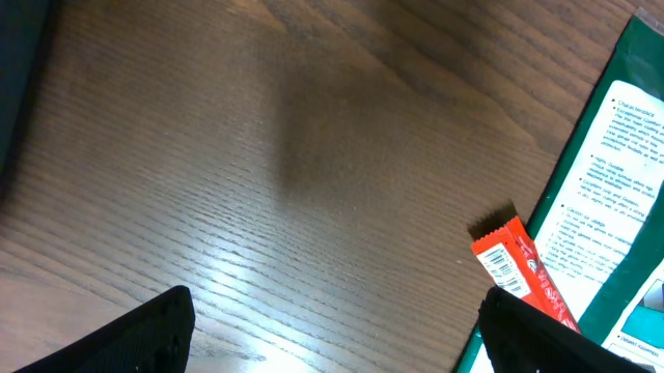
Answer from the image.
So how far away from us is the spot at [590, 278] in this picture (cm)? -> 19.9cm
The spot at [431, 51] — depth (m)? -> 0.192m
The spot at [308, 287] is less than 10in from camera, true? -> Yes
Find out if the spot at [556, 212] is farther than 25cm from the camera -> No
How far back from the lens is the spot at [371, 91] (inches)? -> 7.6in
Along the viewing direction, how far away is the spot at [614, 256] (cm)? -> 19.7cm
